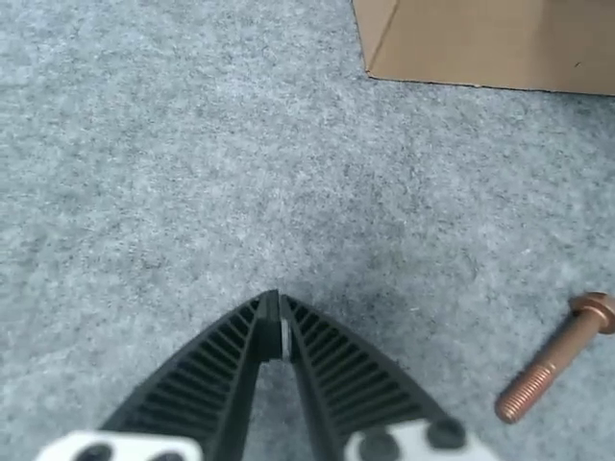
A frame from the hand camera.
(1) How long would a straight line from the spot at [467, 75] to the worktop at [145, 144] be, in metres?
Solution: That's roughly 0.178 m.
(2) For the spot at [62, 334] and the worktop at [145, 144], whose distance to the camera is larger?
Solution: The worktop at [145, 144] is more distant.
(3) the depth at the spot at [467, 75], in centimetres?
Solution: I'd say 24.7 cm.
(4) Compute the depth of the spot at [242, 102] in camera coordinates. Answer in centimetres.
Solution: Roughly 21.3 cm.
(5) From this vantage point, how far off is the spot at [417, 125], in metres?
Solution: 0.231 m.
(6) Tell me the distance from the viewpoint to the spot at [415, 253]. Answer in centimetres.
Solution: Roughly 19.8 cm from the viewpoint.
